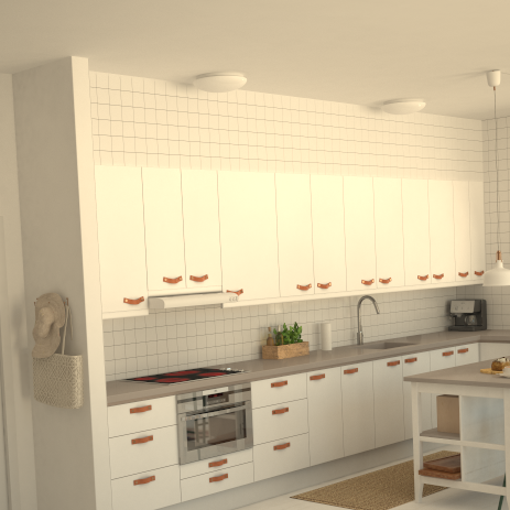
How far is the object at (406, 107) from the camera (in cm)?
779.9
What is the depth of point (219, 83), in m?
6.32
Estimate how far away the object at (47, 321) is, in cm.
582.0
